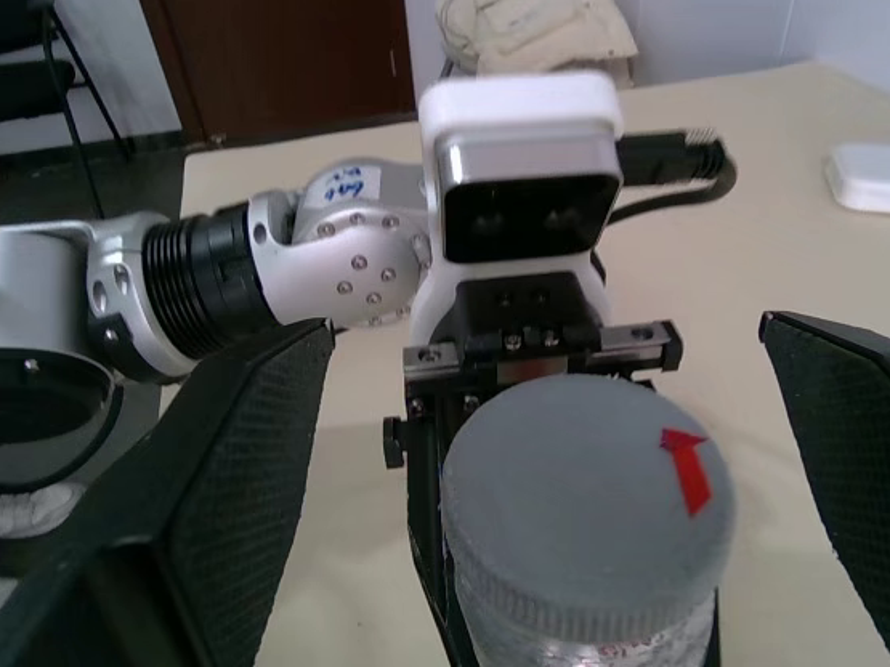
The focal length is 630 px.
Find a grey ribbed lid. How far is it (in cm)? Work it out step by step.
Pixel: (573, 531)
Edge pixels: (441, 509), (733, 509)
Size in the image = 733 − 441 = 292 px
Actual size ≈ 4.1 cm
Depth = focal length × actual size / size in the image = 630 × 4.1 / 292 = 8.8 cm
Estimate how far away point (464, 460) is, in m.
0.09
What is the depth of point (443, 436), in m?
0.14
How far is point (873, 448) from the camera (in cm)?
7.4
